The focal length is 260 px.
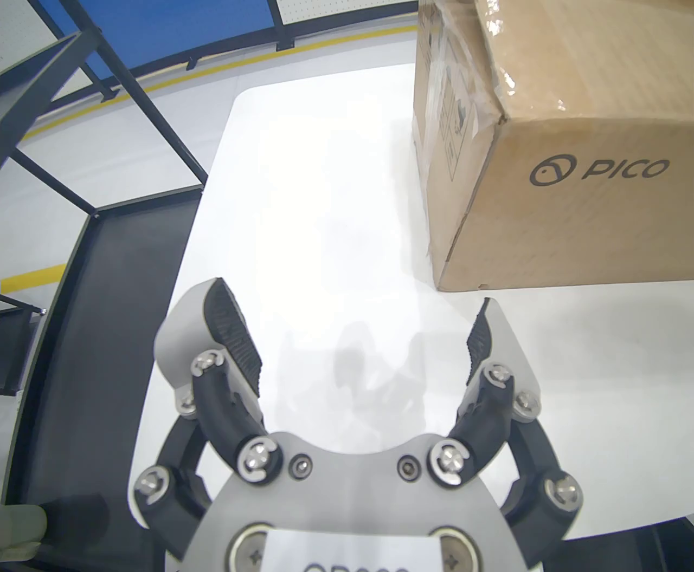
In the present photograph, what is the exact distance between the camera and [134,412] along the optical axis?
42.3 cm

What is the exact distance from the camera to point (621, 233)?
154 millimetres

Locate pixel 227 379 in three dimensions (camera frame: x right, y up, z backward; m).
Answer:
(-0.037, -0.027, -0.074)

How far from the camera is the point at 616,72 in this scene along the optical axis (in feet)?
0.369

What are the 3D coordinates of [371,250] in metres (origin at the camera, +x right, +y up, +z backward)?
(0.018, 0.036, -0.266)

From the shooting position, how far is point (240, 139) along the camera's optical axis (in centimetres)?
37.1

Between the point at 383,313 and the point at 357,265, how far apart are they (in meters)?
0.056

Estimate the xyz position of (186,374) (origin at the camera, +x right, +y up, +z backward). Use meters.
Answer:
(-0.051, -0.027, -0.077)

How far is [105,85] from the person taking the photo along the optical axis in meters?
1.726

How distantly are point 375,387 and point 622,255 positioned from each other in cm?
21.1

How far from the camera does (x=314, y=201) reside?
303 mm

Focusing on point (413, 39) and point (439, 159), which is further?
point (413, 39)

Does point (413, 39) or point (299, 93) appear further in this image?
point (413, 39)

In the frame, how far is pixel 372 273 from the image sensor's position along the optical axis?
0.255 meters

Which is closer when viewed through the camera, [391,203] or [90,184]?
[391,203]

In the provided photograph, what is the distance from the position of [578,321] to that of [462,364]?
10.6 cm

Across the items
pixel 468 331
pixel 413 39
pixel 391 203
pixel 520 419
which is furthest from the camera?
pixel 413 39

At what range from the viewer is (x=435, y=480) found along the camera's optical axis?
0.186 ft

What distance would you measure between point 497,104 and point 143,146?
1.995 meters

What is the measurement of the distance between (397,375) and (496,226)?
134 mm

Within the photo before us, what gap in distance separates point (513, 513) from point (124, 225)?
0.850 meters

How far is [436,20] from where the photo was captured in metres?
0.166

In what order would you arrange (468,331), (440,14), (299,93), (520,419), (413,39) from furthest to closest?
(413,39) → (299,93) → (468,331) → (440,14) → (520,419)
